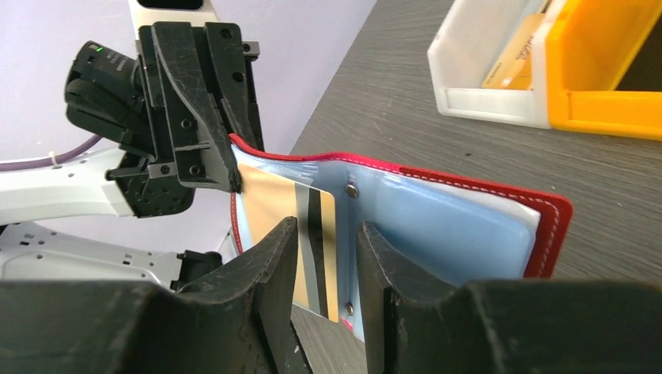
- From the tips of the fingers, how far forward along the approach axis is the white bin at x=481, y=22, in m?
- ~0.260 m
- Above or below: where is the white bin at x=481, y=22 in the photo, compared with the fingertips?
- above
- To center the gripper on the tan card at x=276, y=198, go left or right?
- left
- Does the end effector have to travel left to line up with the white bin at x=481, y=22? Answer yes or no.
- no
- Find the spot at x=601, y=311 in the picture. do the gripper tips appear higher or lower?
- higher
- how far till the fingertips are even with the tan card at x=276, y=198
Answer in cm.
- ~0.9 cm
